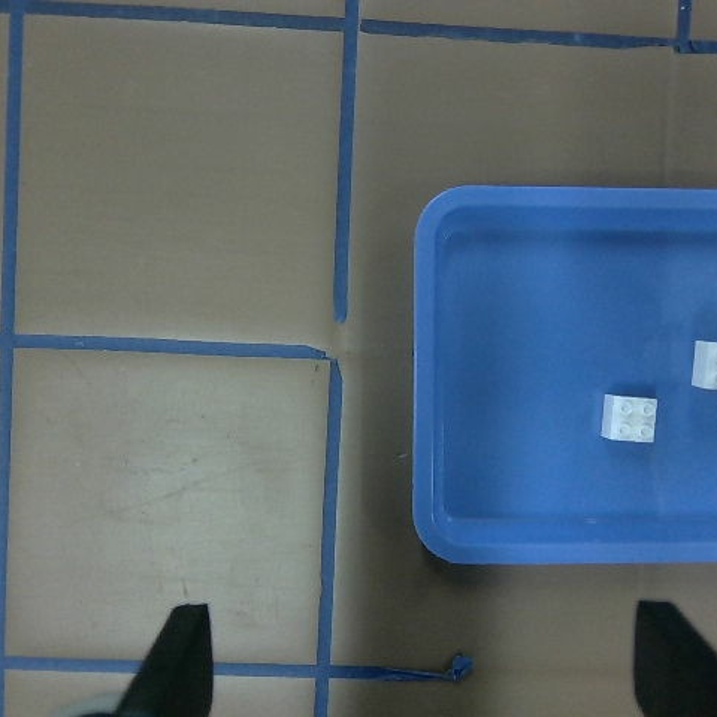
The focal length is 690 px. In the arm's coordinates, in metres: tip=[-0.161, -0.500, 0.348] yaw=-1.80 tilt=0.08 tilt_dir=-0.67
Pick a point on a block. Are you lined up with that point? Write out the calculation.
Block: at (629, 417)
Spot straight below the gripper: (373, 422)
Offset right in the picture ≈ 0.185 m
Offset up in the picture ≈ 0.005 m
Picture right, in the arm's axes = (cos(yaw), sin(yaw)) = (cos(-1.80), sin(-1.80)) = (-0.227, -0.974)
Picture up, in the arm's axes = (-sin(yaw), cos(yaw)) = (0.974, -0.227)
Move = offset right × picture right + offset up × picture up = 0.185 × (-0.227, -0.974) + 0.005 × (0.974, -0.227) = (-0.037, -0.181) m
New position = tip + move = (-0.161, -0.500) + (-0.037, -0.181) = (-0.198, -0.681) m
Length of the move = √((-0.037)² + (-0.181)²) = 0.185 m
Lined up (within 0.02 m)? 0.185 ≥ 0.02, so no
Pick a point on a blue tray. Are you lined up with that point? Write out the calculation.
Blue tray: at (563, 298)
Spot straight below the gripper: (373, 422)
Offset right in the picture ≈ 0.143 m
Offset up in the picture ≈ 0.093 m
Picture right, in the arm's axes = (cos(yaw), sin(yaw)) = (cos(-1.80), sin(-1.80)) = (-0.227, -0.974)
Picture up, in the arm's axes = (-sin(yaw), cos(yaw)) = (0.974, -0.227)
Move = offset right × picture right + offset up × picture up = 0.143 × (-0.227, -0.974) + 0.093 × (0.974, -0.227) = (0.058, -0.160) m
New position = tip + move = (-0.161, -0.500) + (0.058, -0.160) = (-0.103, -0.660) m
Length of the move = √(0.058² + (-0.160)²) = 0.170 m
Lined up (within 0.02 m)? 0.170 ≥ 0.02, so no
